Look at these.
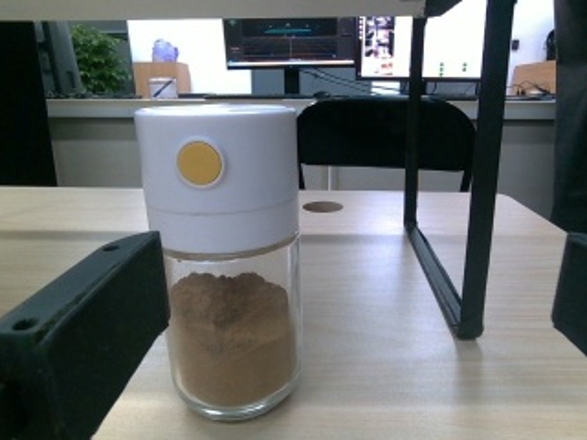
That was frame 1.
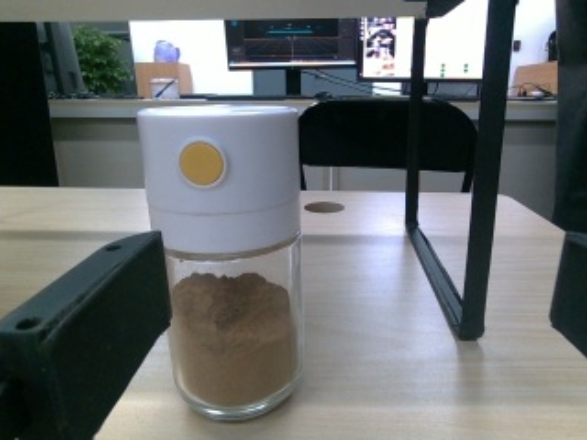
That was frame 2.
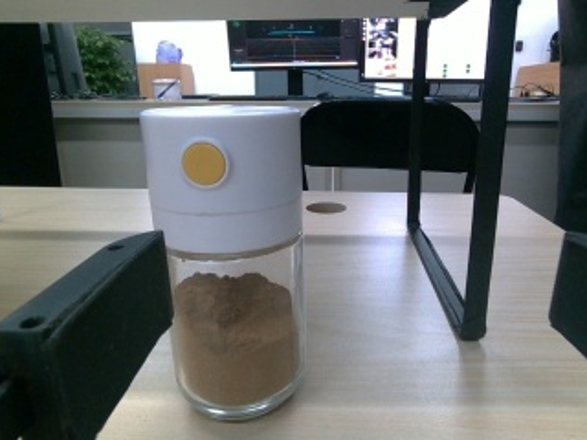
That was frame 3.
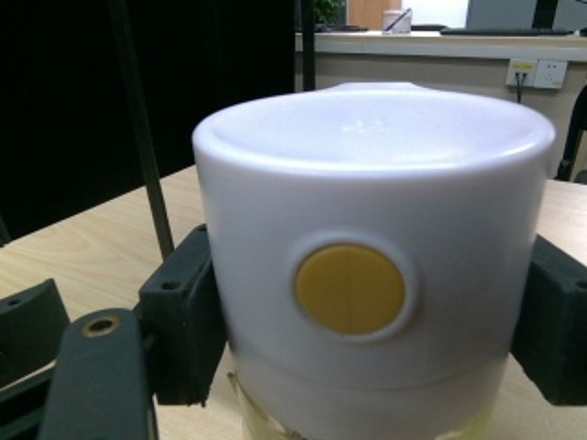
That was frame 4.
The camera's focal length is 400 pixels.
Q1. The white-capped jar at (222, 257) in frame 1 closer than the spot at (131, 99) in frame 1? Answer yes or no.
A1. yes

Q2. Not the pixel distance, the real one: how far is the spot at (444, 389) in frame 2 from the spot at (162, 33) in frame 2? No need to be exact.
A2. around 5.03 meters

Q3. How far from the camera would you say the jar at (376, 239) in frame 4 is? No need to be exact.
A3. around 0.04 meters

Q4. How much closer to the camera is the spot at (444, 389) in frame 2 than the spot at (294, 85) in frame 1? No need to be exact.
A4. 1.75 meters

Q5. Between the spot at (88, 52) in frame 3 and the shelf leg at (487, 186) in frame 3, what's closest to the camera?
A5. the shelf leg at (487, 186) in frame 3

